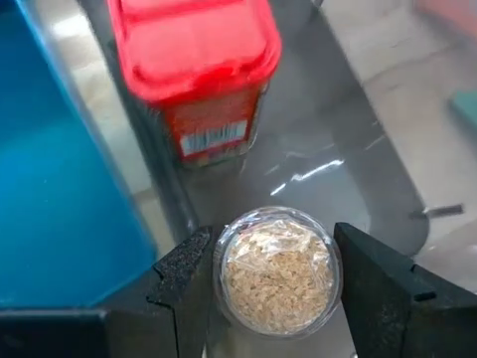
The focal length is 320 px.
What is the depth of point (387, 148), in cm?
18.3
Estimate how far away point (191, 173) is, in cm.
17.2
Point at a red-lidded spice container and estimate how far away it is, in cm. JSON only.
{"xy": [200, 48], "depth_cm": 9.3}
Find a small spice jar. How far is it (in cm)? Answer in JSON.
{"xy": [276, 254], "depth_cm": 8.4}
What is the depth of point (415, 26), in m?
0.203
